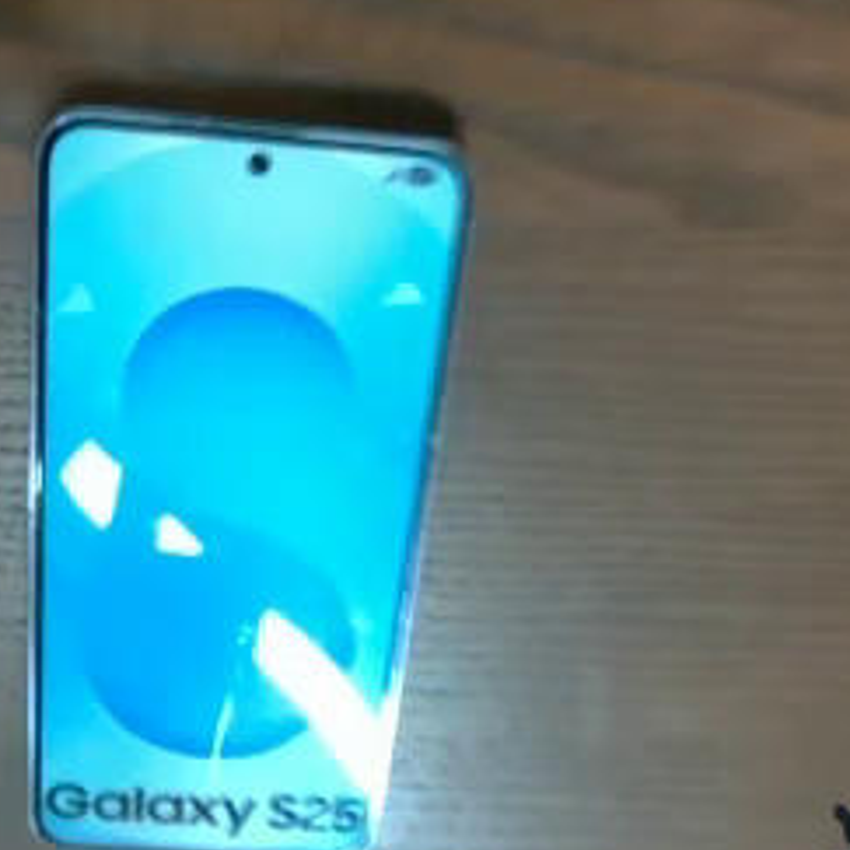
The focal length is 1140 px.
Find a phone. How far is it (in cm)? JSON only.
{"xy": [253, 243], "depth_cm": 18.4}
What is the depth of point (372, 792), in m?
0.231
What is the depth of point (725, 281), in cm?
20.3
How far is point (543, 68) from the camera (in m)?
0.186
